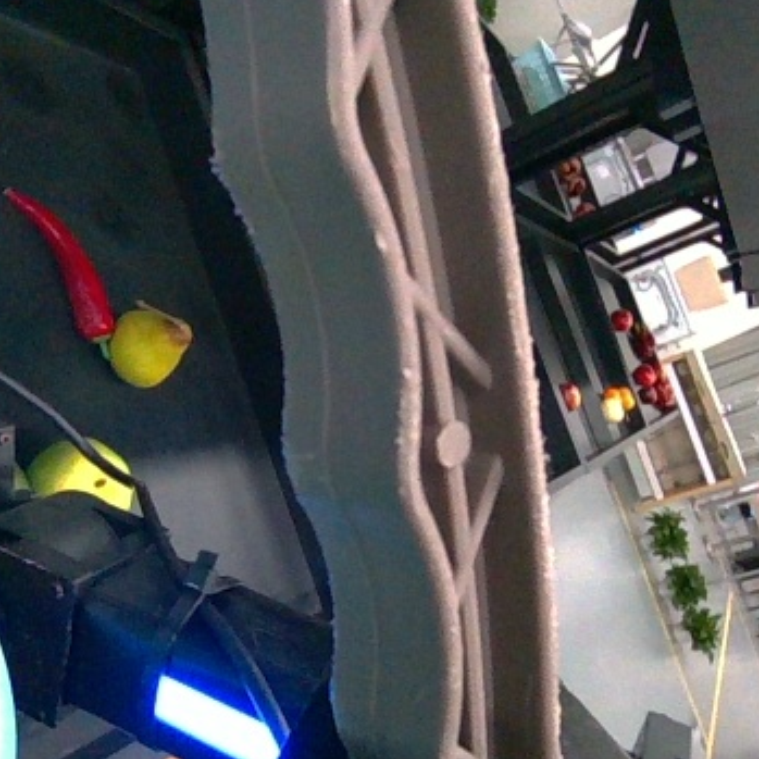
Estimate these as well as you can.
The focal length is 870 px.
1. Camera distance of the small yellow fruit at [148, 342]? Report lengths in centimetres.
78.5
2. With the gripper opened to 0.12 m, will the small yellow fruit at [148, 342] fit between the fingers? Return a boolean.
True
